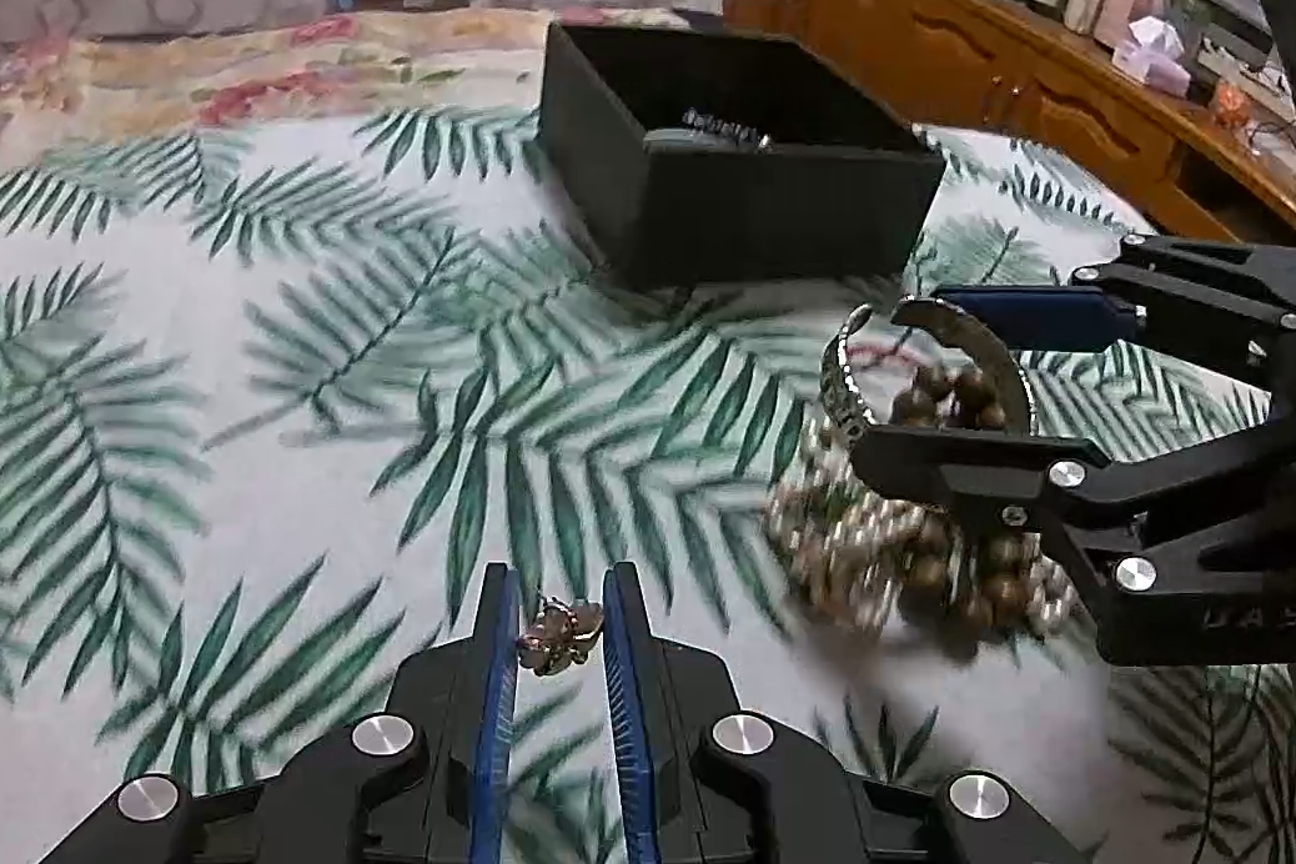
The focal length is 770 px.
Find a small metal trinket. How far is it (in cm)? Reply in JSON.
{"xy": [559, 637], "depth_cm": 12.0}
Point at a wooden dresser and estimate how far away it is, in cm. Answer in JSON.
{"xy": [954, 56], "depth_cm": 136.9}
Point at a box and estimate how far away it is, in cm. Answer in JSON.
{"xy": [837, 197], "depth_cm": 25.4}
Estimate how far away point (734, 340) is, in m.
0.25
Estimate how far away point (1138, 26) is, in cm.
101.2
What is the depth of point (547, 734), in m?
0.15
